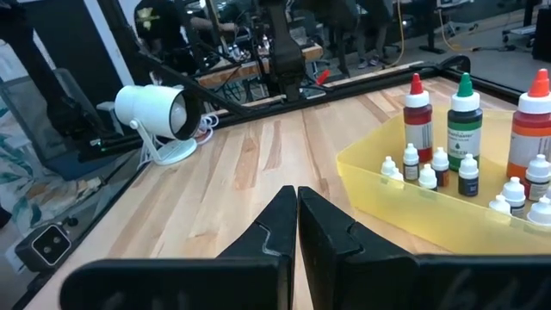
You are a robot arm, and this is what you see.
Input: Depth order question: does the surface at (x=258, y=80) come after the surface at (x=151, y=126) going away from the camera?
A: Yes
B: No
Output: A: Yes
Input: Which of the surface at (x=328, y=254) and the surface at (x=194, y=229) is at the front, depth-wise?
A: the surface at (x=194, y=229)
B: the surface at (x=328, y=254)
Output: B: the surface at (x=328, y=254)
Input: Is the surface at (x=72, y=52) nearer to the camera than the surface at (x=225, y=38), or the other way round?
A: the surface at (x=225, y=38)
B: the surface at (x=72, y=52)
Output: A: the surface at (x=225, y=38)
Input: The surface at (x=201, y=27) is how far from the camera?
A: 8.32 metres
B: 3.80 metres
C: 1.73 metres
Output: C: 1.73 metres
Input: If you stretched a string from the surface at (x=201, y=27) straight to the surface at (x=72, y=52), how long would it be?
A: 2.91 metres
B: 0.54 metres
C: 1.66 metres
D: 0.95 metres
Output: C: 1.66 metres
